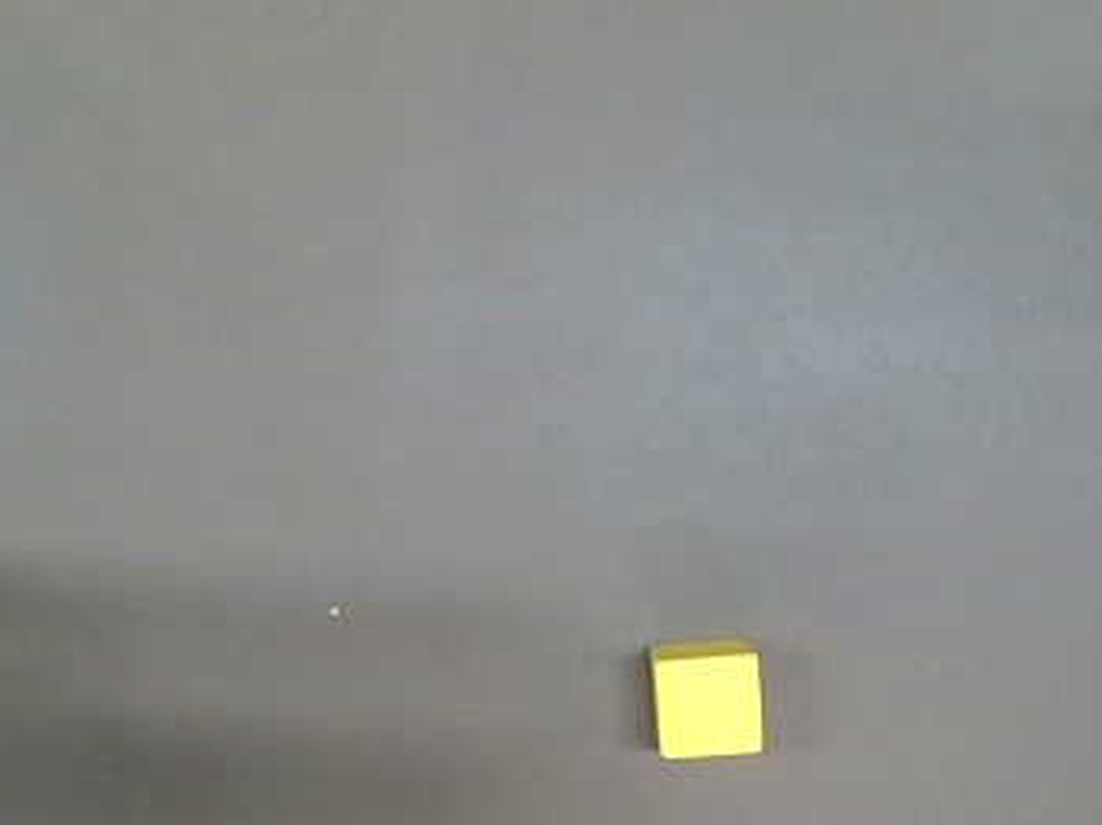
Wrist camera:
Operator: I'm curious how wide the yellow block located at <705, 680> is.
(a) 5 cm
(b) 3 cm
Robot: a
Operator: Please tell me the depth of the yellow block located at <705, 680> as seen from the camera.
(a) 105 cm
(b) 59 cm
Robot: b
